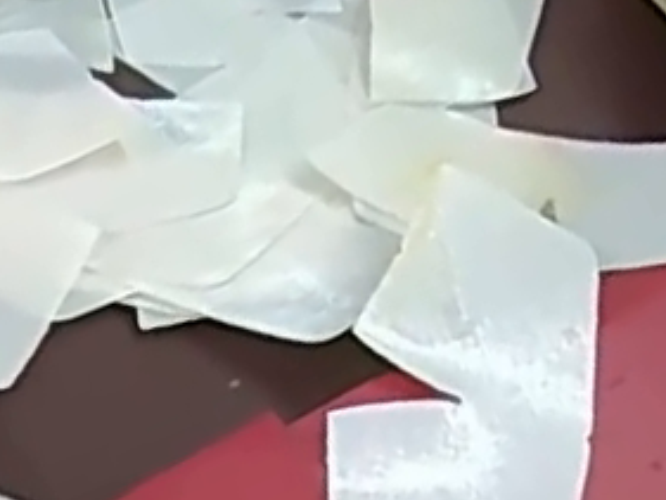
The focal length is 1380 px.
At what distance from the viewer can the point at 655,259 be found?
1.237 feet

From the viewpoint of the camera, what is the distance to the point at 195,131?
41.9 centimetres

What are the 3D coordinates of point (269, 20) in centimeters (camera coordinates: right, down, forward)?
(-2.1, -7.6, 45.7)

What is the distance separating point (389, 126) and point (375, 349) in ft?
0.351

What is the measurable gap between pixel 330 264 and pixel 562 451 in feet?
0.294

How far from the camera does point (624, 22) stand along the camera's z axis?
0.485 meters

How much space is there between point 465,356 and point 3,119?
0.524 feet

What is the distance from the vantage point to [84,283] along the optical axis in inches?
14.45

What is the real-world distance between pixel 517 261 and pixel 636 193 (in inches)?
2.24

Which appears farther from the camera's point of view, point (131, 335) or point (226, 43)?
point (226, 43)

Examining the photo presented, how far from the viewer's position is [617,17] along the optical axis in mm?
485

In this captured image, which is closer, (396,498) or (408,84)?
(396,498)

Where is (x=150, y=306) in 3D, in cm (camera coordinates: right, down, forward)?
(-4.9, 1.5, 36.5)

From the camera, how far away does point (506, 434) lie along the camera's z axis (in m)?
0.321

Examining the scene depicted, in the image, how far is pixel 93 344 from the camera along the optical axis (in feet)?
1.166

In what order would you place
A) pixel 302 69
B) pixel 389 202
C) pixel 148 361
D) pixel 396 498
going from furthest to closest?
1. pixel 302 69
2. pixel 389 202
3. pixel 148 361
4. pixel 396 498

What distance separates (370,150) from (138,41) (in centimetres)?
8.8

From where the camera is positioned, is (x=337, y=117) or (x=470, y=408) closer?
(x=470, y=408)

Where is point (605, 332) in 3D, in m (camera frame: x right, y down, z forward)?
(0.068, 0.021, 0.354)

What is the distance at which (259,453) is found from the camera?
31.5 cm

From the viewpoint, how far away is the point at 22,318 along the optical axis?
35.4cm

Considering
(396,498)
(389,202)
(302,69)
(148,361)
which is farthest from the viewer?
(302,69)

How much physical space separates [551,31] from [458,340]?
163mm
